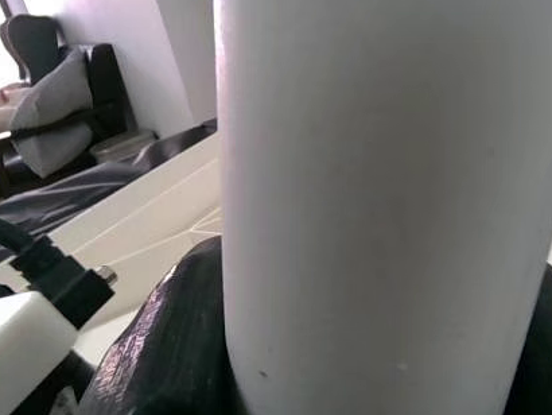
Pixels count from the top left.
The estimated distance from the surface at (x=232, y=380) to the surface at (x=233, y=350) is 4 millimeters.
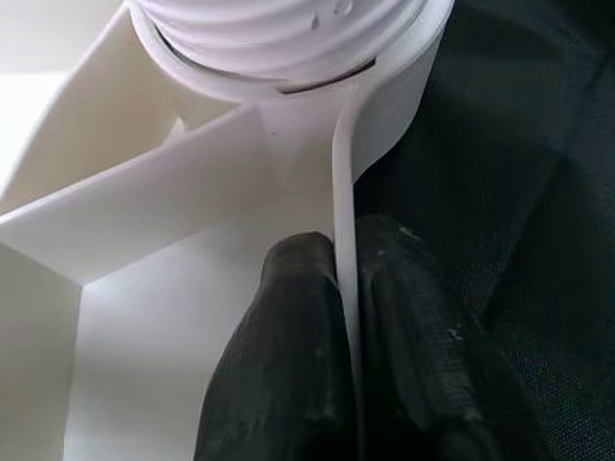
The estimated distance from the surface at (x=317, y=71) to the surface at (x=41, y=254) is 75 millimeters.
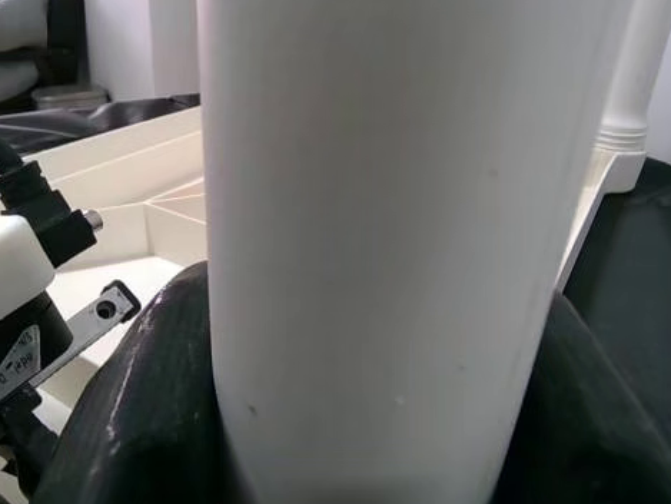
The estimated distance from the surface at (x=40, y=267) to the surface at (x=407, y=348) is 78 millimeters.
